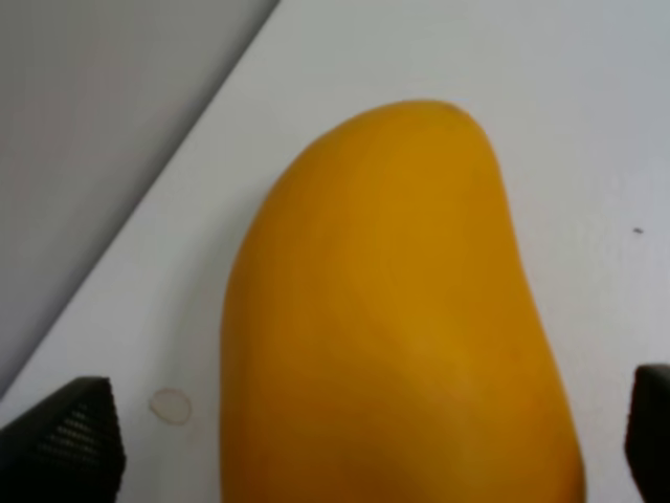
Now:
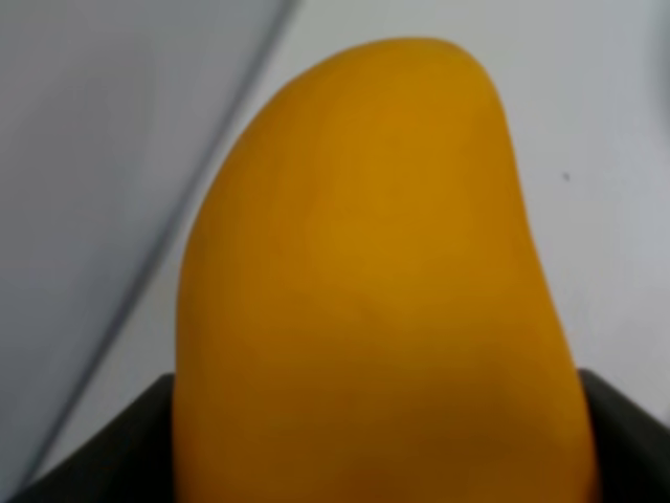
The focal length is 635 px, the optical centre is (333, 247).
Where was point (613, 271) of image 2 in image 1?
out of view
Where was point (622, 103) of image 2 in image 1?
out of view
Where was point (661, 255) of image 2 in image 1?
out of view
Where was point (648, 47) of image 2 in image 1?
out of view
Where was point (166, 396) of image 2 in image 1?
on the gripper
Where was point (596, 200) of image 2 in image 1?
out of view
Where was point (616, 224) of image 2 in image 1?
out of view
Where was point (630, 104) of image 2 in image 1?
out of view
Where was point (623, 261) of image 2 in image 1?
out of view
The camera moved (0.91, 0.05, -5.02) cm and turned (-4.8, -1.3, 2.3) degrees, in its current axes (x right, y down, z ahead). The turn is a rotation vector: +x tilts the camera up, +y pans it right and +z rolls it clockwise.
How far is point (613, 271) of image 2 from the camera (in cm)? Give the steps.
Match in image 1: out of view, so can't triangulate
Depth by eye ≈ 18.4 cm
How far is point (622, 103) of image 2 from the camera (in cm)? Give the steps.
Match in image 1: out of view, so can't triangulate
Depth by eye ≈ 18.8 cm
